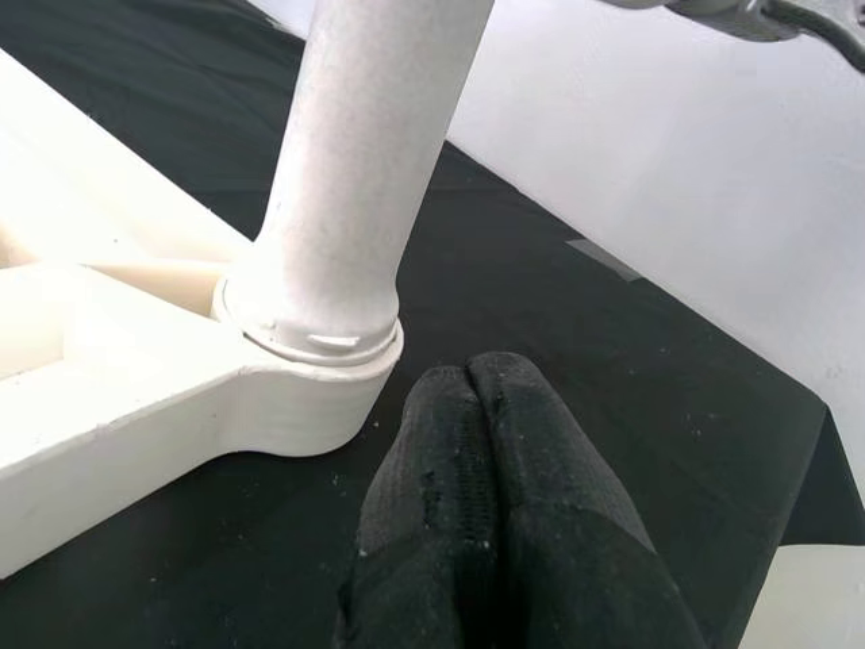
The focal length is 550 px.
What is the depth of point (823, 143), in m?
0.40
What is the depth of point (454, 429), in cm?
7.3
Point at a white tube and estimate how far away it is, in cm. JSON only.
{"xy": [385, 66], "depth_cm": 13.3}
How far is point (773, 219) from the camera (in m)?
0.42
